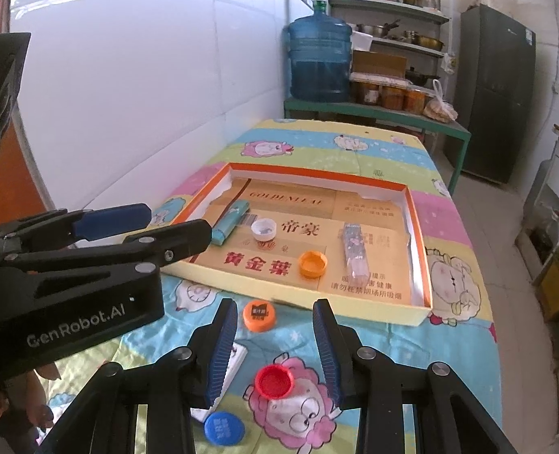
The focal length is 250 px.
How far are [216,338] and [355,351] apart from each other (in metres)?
0.051

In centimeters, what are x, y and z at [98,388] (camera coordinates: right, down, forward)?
(-5.7, 5.0, 5.1)

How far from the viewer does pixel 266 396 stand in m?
0.161

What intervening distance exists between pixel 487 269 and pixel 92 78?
146.7 centimetres

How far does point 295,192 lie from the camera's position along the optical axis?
15.43 inches

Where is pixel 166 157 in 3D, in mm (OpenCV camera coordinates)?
(-199, -125, 399)

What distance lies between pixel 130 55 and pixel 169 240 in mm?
346

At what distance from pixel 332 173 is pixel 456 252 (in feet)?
0.729

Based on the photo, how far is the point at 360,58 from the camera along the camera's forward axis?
87.8 cm

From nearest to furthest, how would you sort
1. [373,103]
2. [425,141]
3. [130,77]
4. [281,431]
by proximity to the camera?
[281,431] < [130,77] < [373,103] < [425,141]

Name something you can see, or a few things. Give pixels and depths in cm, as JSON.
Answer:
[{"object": "cartoon cloth", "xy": [456, 222], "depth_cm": 33.5}]

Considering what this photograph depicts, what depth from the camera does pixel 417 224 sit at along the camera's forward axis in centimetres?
27.8

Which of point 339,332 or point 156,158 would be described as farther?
point 156,158

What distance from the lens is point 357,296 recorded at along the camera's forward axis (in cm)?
24.1

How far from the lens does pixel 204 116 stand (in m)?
0.481

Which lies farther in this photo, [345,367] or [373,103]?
[373,103]

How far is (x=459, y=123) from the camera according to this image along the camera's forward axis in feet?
4.883

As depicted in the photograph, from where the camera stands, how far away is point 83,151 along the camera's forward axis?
23.6cm
